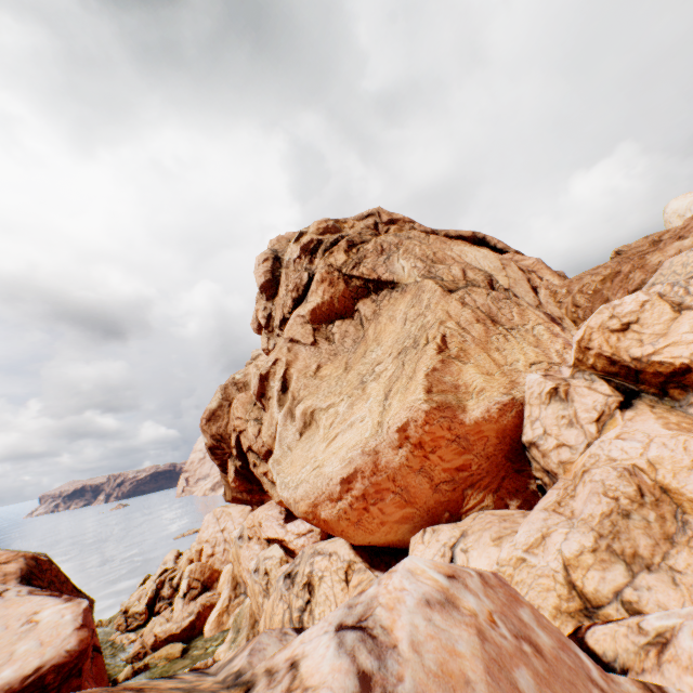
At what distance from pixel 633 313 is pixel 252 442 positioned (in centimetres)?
2039

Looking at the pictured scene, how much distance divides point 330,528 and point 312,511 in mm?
1081

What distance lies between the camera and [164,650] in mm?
32938

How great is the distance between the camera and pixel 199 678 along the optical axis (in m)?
4.38

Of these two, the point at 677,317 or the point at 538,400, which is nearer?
the point at 677,317

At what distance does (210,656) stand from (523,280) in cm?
4034

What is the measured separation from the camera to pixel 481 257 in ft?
82.1

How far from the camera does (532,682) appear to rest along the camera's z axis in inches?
159

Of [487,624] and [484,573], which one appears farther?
[484,573]

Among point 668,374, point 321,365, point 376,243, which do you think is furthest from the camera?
point 376,243

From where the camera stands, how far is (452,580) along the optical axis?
5238 mm

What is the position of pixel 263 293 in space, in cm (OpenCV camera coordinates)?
(-643, -408, 2689)

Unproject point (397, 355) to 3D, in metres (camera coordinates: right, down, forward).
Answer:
(2.69, 0.48, 18.14)

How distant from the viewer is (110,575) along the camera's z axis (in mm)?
64375

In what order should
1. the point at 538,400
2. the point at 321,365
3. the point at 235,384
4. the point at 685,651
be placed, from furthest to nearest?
1. the point at 235,384
2. the point at 321,365
3. the point at 538,400
4. the point at 685,651

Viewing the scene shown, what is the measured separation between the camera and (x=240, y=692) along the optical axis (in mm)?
3648

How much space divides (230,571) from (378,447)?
38001 mm

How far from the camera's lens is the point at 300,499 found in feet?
46.3

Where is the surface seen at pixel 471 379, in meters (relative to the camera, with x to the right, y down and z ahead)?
(5.77, 1.52, 15.99)

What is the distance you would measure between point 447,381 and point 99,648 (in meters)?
23.9

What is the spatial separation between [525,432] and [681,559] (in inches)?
297

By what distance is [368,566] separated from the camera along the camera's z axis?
598 inches

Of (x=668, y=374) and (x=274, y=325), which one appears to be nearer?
(x=668, y=374)
